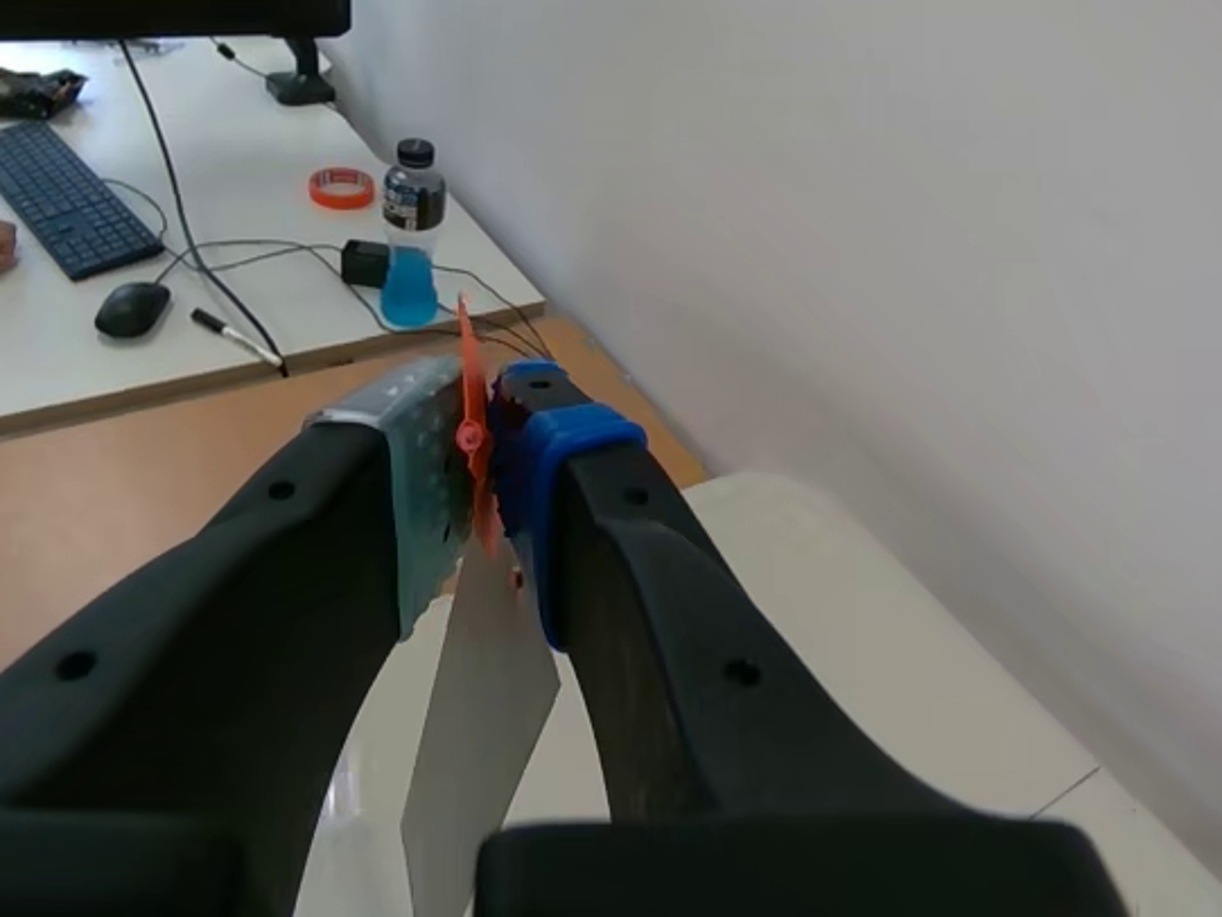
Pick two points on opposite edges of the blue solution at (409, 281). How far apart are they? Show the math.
True size ≈ 9.4 cm
Opposite edges: (409, 247), (409, 326)
Size in the image = 326 - 247 = 79 px
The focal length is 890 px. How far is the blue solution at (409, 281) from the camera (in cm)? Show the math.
Depth = focal length · true size / size in the image = 890 · 9.4 / 79 = 105.9 cm
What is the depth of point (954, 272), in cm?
65.9
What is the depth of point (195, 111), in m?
1.409
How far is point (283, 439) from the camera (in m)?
0.897
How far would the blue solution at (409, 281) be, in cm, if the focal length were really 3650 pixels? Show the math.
Depth = focal length · true size / size in the image = 3650 · 9.4 / 79 = 434.3 cm
